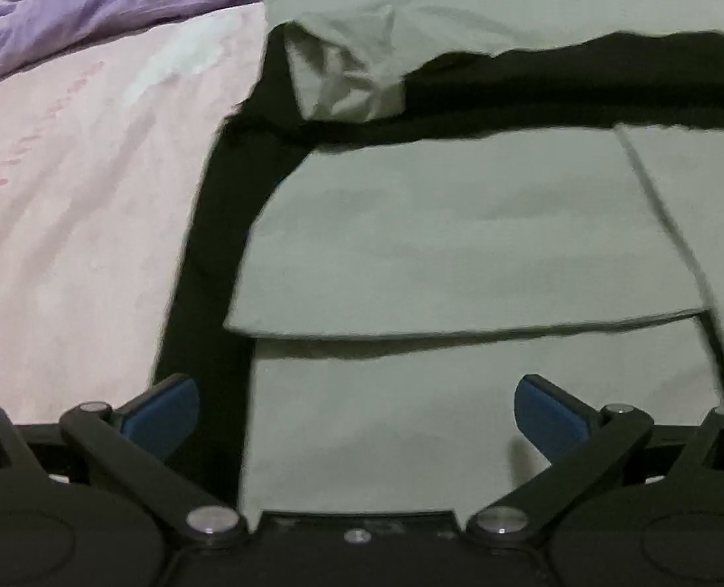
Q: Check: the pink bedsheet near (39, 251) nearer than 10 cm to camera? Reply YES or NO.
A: NO.
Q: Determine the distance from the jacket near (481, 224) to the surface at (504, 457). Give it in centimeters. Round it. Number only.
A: 10
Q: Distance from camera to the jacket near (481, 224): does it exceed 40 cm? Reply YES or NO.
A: NO.
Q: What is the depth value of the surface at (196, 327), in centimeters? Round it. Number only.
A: 20
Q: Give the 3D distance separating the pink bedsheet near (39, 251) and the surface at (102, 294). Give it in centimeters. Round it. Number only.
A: 7
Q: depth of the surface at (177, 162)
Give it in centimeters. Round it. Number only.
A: 29
